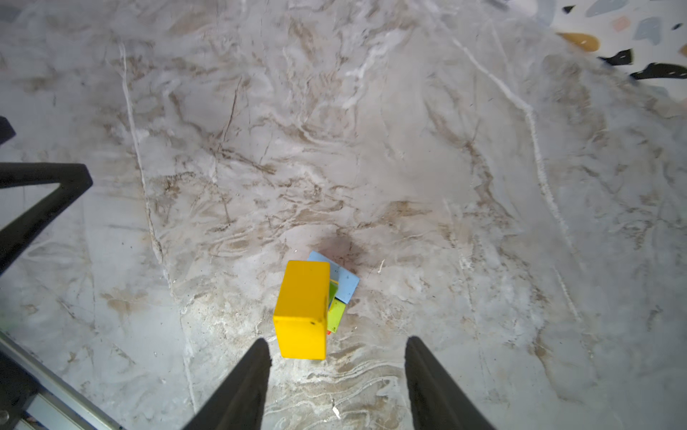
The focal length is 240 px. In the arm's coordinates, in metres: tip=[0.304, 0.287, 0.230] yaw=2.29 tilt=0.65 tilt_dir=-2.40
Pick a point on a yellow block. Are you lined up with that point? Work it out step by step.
Yellow block: at (303, 309)
Where the gripper would land, going straight down: (339, 294)
Offset right in the picture ≈ -0.019 m
Offset up in the picture ≈ 0.007 m, after correcting for the viewing angle (in raw pixels, the point is below the landing spot)
Picture right, in the arm's axes = (cos(yaw), sin(yaw)) = (cos(2.29), sin(2.29)) = (-0.659, 0.752)
Picture up, in the arm's axes = (-sin(yaw), cos(yaw)) = (-0.752, -0.659)
Move = offset right × picture right + offset up × picture up = -0.019 × (-0.659, 0.752) + 0.007 × (-0.752, -0.659) = (0.007, -0.019) m
Goal = tip + move = (0.304, 0.287) + (0.007, -0.019) = (0.311, 0.268) m
Distance to move = √(0.007² + (-0.019)²) = 0.02025 m
Lined up (within 0.02 m)? 0.02025 ≥ 0.02, so no
